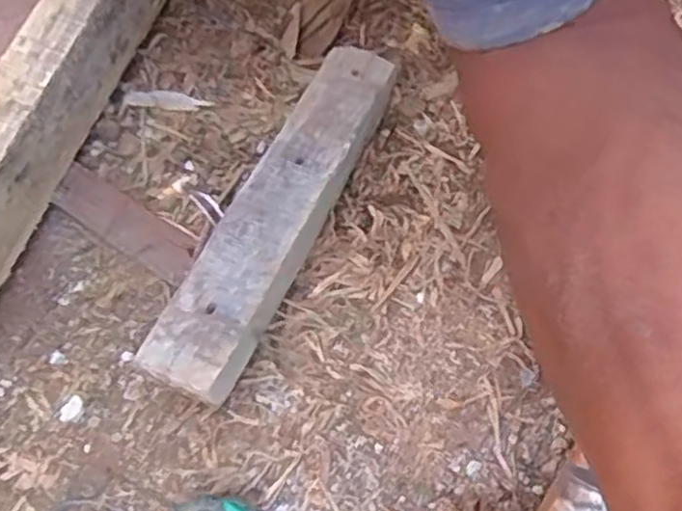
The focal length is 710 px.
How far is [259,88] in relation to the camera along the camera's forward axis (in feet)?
1.99

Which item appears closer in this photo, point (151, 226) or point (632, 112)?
point (632, 112)

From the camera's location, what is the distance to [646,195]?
0.18 metres

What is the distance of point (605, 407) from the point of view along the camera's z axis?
5.98 inches

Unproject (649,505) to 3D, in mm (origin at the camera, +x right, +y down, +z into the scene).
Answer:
(61, 49, 131)

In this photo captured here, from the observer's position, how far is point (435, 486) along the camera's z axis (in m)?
0.44

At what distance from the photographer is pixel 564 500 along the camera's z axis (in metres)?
0.31

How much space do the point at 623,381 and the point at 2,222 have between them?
447 millimetres

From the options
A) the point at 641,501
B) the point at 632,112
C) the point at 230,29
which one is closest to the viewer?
the point at 641,501

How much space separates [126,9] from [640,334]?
1.687 ft

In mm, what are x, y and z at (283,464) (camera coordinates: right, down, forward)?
(-37, 136, 455)

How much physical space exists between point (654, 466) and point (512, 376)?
1.115 ft

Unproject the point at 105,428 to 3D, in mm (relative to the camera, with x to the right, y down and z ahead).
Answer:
(-158, 118, 489)

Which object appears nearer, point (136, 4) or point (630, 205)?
point (630, 205)

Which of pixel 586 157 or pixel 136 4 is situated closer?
pixel 586 157

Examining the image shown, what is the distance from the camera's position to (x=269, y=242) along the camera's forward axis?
487 mm

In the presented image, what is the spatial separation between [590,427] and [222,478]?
0.34 meters

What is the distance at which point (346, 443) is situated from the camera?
0.46m

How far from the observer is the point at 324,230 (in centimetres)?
52.8

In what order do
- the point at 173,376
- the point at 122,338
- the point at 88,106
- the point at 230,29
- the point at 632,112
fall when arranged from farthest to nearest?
the point at 230,29
the point at 88,106
the point at 122,338
the point at 173,376
the point at 632,112

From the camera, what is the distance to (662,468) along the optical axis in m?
0.13

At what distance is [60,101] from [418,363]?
31.1 cm

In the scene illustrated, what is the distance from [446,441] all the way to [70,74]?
365mm
